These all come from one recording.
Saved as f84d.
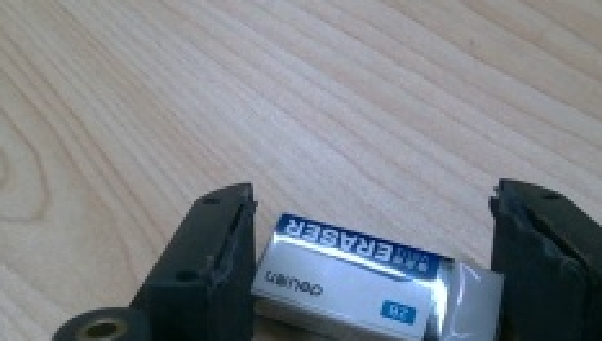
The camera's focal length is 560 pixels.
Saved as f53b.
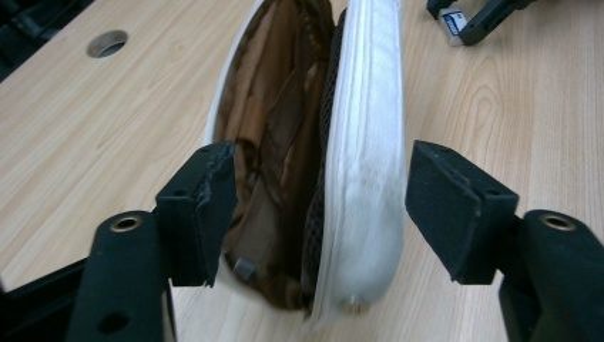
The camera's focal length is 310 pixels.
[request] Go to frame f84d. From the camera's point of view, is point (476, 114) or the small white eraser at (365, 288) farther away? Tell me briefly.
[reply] Probably point (476, 114).
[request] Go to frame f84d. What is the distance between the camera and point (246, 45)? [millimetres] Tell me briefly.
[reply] Approximately 146 millimeters.
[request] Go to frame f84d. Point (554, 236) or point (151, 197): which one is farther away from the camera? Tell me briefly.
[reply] Probably point (151, 197).
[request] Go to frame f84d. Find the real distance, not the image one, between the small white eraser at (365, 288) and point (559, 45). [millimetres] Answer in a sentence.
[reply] I get 95 millimeters.
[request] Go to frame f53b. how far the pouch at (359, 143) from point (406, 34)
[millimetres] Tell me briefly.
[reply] About 244 millimeters apart.
